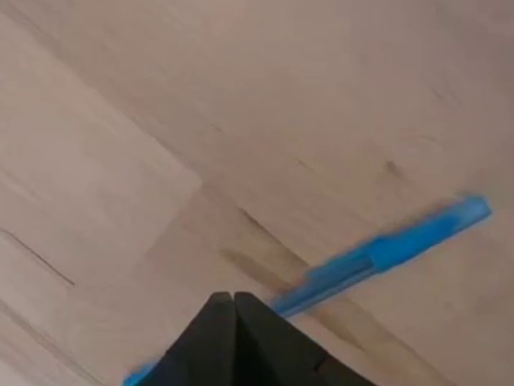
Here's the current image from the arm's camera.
Query: Ignoring left-right and up-down, how far ahead of the fingers along the gripper's axis is the blue pen near column 395, row 247, in millimetres?
Result: 57
Query: My fingers vs the blue pen near column 395, row 247: how far apart, left to right, in millimetres?
Result: right 63
